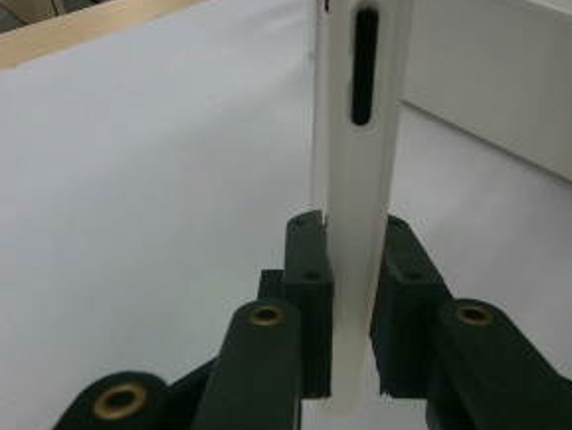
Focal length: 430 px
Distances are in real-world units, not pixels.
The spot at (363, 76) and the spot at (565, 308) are 21.2cm apart.
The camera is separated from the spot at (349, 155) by 7.0cm.
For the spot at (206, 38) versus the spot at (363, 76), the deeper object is the spot at (206, 38).
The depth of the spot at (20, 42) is 38.4cm.
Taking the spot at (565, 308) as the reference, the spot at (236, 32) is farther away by 17.0cm.
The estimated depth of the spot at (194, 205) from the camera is 24.6cm.
